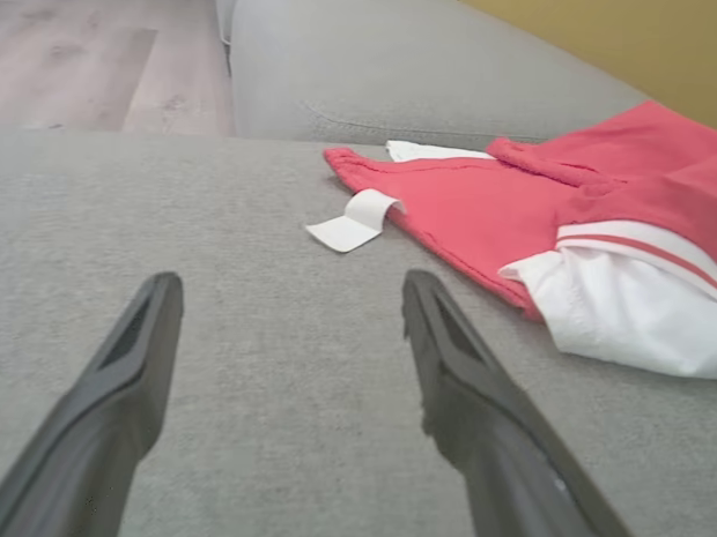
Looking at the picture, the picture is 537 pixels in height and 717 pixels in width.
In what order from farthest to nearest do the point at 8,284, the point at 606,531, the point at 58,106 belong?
the point at 58,106 > the point at 8,284 > the point at 606,531

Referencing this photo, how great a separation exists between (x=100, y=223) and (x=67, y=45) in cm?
186.6

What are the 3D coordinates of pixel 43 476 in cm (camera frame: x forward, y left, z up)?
(6.1, 3.6, -2.4)

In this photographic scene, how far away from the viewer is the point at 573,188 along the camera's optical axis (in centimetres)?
36.3

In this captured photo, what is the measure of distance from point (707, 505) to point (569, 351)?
6.7cm

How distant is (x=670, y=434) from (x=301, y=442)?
0.442 ft

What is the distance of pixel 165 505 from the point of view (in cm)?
15.9

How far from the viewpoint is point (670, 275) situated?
0.256 m

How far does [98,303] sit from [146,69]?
167.6cm

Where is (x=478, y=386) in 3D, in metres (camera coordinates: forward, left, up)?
(0.081, -0.016, -0.016)

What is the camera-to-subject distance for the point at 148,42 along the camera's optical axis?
1.941 meters

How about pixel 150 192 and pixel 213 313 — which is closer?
pixel 213 313

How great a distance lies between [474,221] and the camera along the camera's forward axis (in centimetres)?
30.2

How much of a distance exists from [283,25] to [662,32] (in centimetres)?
58.0

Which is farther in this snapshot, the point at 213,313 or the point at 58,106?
the point at 58,106

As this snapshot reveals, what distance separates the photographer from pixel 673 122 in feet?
1.198

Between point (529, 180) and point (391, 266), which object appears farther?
point (529, 180)

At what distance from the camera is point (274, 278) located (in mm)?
249

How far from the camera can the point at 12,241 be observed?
0.791ft

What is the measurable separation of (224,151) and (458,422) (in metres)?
0.315

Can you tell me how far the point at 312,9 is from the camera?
3.084 ft

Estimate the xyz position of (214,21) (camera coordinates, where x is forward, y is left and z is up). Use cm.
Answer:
(235.1, 62.0, 107.2)

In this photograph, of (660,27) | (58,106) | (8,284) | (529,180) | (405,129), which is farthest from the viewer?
(58,106)
